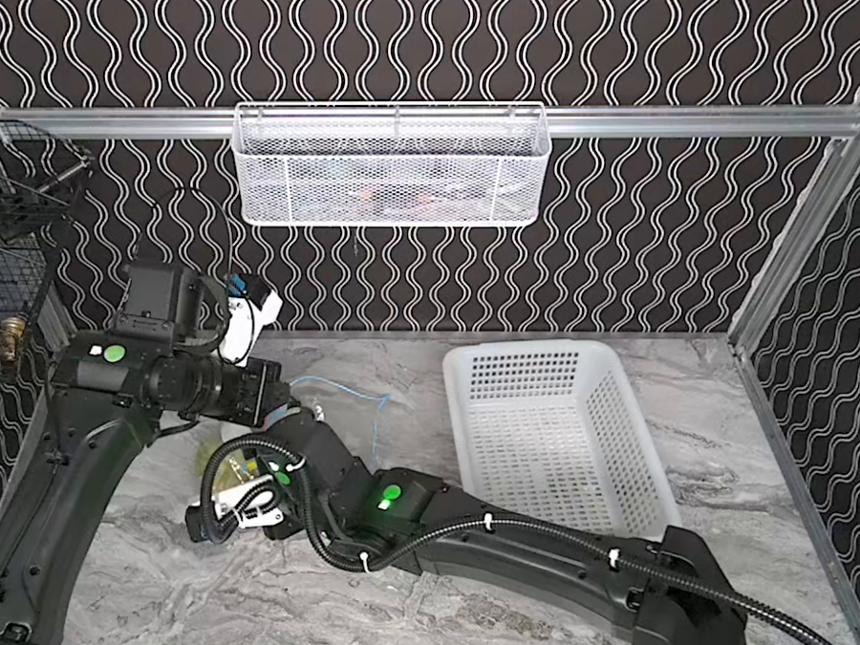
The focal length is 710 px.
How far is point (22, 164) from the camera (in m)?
1.015
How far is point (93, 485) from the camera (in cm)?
49.7
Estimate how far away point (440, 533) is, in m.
0.553
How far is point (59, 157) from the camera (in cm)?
101.5
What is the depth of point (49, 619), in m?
0.500
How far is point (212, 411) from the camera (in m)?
0.670
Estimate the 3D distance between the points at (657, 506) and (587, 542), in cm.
45.7
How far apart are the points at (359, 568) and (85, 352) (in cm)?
27.6
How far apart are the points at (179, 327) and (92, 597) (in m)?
0.490
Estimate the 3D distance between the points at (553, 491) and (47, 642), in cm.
72.8
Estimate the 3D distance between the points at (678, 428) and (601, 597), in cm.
69.8
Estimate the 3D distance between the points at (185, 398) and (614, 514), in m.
0.649
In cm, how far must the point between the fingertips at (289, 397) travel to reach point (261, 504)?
13.9
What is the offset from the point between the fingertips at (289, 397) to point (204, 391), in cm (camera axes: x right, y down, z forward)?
-6.2, -0.3, -13.5
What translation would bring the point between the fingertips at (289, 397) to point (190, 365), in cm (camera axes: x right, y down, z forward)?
-7.3, -2.5, -14.4
